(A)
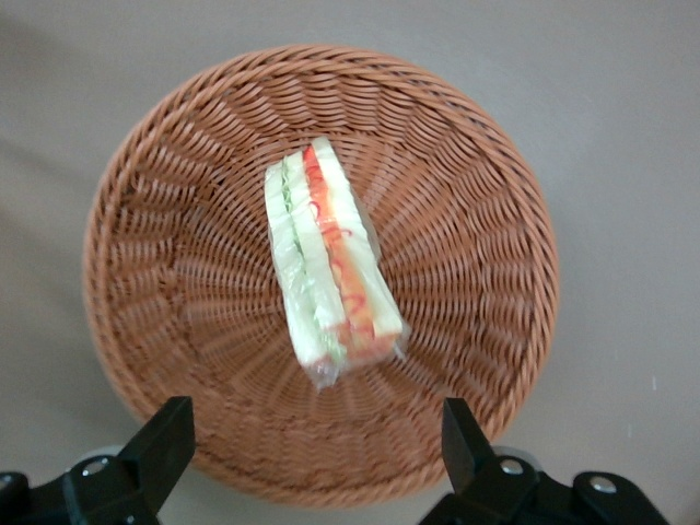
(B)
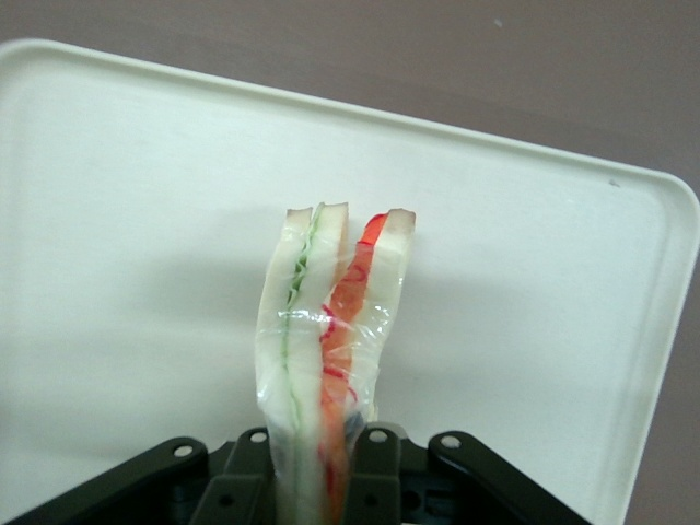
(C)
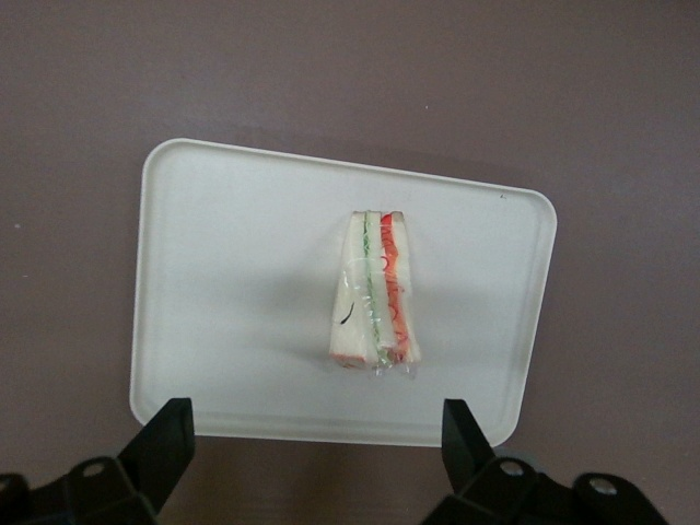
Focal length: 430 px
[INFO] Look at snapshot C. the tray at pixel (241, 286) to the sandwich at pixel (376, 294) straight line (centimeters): 12
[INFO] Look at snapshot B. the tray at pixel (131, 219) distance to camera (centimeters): 21
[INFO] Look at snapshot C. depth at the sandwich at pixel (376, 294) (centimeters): 35
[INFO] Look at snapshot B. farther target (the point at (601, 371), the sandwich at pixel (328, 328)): point at (601, 371)
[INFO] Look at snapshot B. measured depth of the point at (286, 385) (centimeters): 12
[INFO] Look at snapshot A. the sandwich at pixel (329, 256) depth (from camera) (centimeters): 21
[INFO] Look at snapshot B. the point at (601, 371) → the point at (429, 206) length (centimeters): 15
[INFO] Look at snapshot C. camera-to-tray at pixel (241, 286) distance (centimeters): 38
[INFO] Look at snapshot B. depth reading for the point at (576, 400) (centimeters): 26
